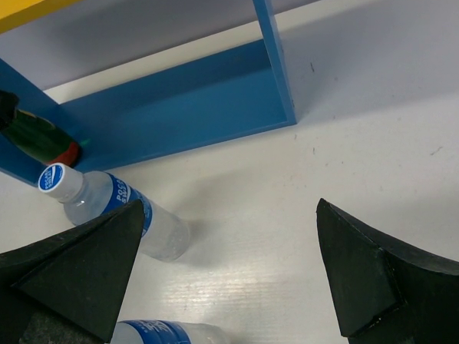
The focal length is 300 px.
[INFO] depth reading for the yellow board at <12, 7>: 0.29 m
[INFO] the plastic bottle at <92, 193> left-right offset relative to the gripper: left 0.13 m
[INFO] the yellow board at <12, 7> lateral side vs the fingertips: left
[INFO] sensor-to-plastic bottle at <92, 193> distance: 0.28 m
